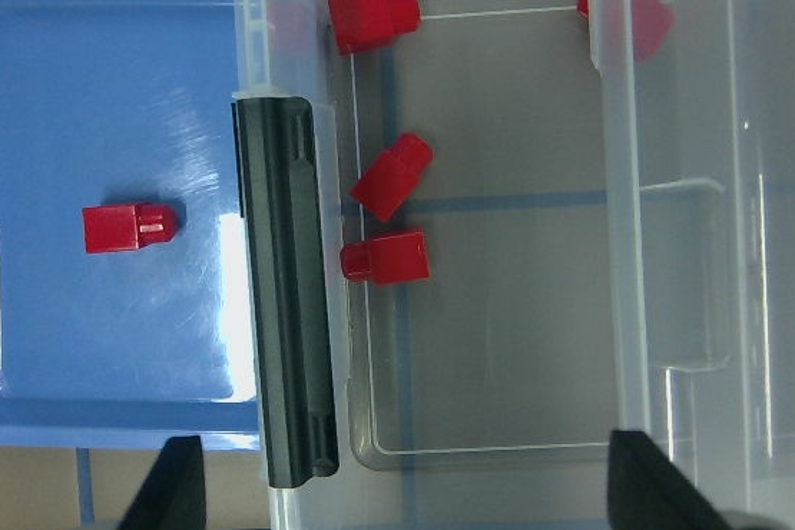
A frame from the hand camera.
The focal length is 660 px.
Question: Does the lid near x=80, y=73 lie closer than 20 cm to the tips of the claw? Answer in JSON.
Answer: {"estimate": false}

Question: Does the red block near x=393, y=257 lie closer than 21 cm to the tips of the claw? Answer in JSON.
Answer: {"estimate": false}

